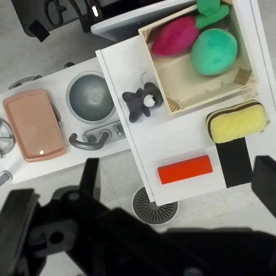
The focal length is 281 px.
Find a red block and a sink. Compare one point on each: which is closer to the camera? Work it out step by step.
Red block: at (185, 169), depth ≈ 49.5 cm
Sink: at (93, 97), depth ≈ 87.7 cm
Comparison: 49.5 < 87.7
Closer to the camera: red block
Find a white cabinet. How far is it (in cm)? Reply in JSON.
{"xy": [158, 142], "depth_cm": 50.3}
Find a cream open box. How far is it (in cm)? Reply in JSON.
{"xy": [189, 90], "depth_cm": 46.9}
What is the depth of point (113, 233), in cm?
8.6
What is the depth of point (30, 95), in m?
0.87
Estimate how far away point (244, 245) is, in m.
0.09
